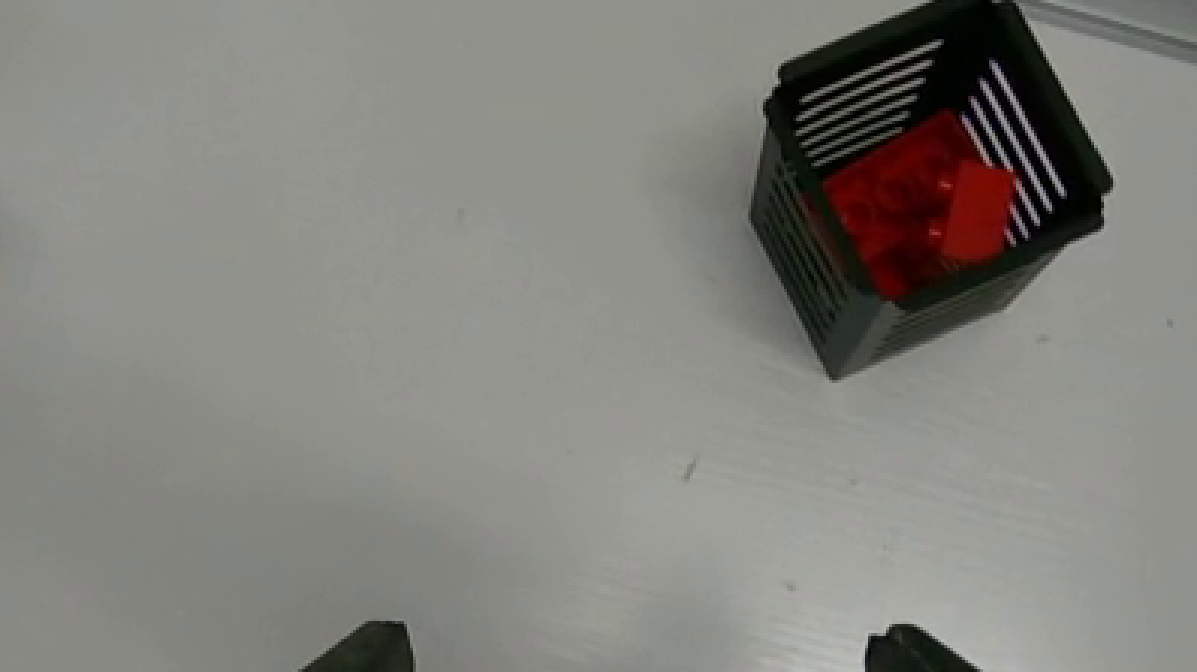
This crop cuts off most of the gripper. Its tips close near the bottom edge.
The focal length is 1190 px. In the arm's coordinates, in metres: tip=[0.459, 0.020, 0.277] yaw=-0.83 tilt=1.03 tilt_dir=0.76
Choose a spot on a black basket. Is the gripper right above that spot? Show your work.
Black basket: pixel (960, 52)
Going straight down, the gripper lands at: (664, 667)
Gap right in the picture: about 0.099 m
Gap up in the picture: about 0.197 m
Picture right, in the arm's axes = (cos(yaw), sin(yaw)) = (cos(-0.83), sin(-0.83)) = (0.675, -0.738)
Picture up, in the arm's axes = (-sin(yaw), cos(yaw)) = (0.738, 0.675)
Move = gap right * picture right + gap up * picture up = 0.099 * (0.675, -0.738) + 0.197 * (0.738, 0.675) = (0.212, 0.060) m
Goal = tip + move = (0.459, 0.020) + (0.212, 0.060) = (0.671, 0.080) m
Distance to move = sqrt(0.212^2 + 0.060^2) = 0.220 m
Lined up (within 0.02 m)? 0.220 >= 0.02, so no
